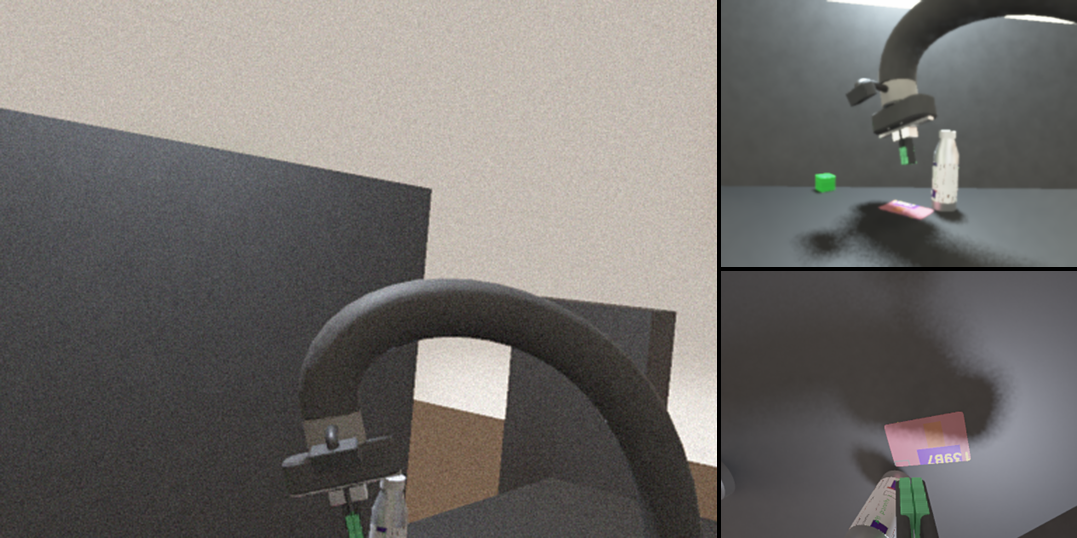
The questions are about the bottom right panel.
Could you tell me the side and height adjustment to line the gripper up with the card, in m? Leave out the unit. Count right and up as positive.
+0.027, +0.002

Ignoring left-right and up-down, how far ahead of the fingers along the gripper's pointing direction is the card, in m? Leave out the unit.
0.076

